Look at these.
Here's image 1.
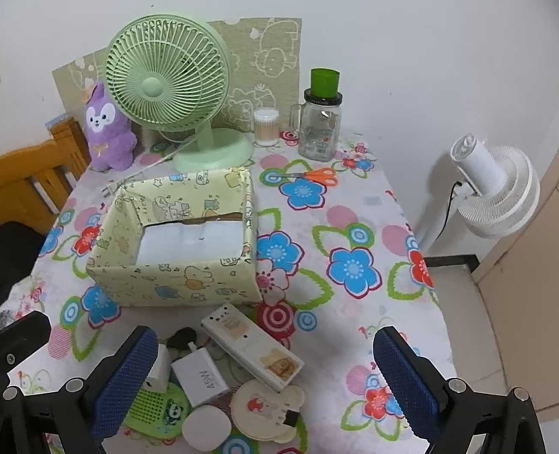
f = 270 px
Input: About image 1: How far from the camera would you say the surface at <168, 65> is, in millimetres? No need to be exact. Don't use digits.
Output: Two hundred ninety millimetres.
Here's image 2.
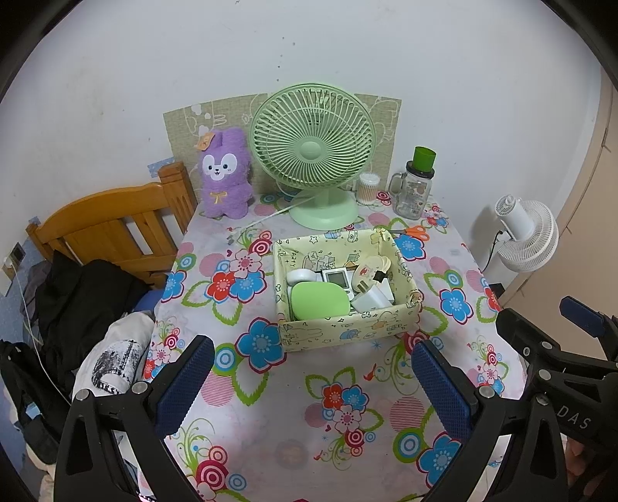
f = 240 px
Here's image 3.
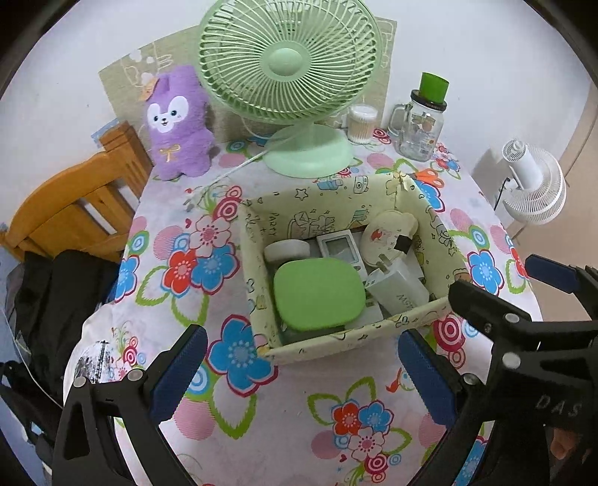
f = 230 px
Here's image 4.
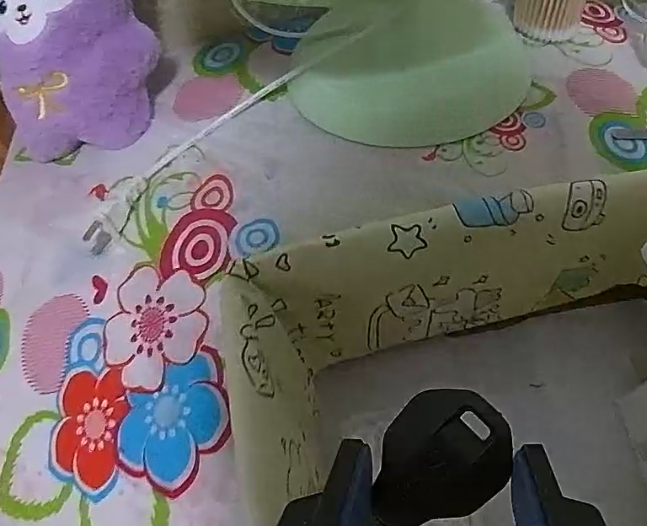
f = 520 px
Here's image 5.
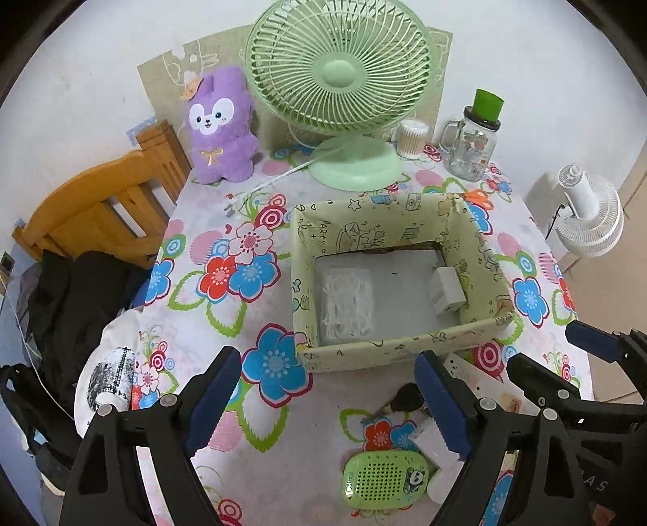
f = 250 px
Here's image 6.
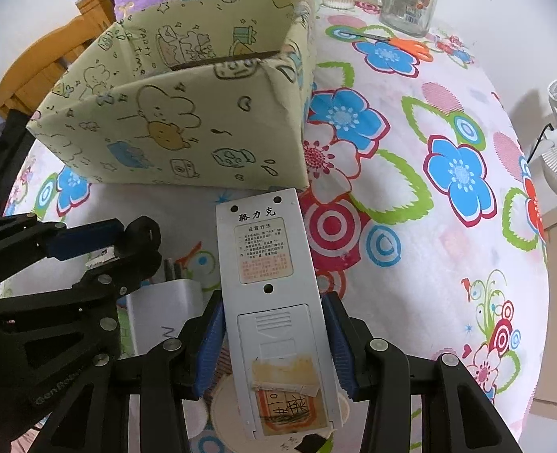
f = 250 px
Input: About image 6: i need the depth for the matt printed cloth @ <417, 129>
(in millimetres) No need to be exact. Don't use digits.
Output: One hundred seventy-nine millimetres.
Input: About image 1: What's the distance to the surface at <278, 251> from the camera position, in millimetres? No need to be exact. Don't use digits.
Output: Three hundred eighty millimetres.
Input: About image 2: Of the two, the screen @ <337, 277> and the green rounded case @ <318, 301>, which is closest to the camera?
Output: The green rounded case.
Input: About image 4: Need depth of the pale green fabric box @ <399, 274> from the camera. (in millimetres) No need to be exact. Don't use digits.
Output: One hundred eighty millimetres.
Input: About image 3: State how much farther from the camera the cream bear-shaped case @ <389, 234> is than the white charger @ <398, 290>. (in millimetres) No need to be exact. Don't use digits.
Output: Thirty-two millimetres.
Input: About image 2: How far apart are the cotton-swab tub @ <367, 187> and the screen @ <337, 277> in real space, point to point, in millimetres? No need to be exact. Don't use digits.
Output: Two hundred eighty-six millimetres.
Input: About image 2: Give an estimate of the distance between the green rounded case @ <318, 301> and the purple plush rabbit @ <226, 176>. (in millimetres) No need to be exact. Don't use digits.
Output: Three hundred sixty-one millimetres.
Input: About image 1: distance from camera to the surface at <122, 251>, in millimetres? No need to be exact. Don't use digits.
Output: Three hundred sixteen millimetres.
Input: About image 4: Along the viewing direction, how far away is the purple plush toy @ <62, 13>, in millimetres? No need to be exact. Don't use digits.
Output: Two hundred eighty-one millimetres.
